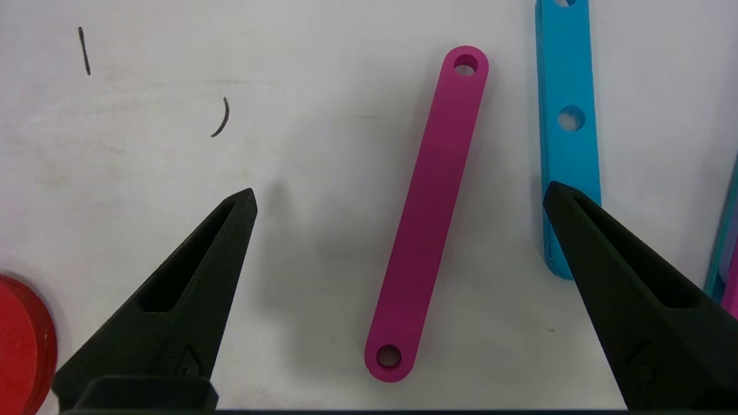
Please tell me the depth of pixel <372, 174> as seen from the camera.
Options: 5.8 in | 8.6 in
5.8 in
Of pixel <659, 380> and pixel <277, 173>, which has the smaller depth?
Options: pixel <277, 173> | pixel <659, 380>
pixel <659, 380>
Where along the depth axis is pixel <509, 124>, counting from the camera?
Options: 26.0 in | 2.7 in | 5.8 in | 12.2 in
5.8 in
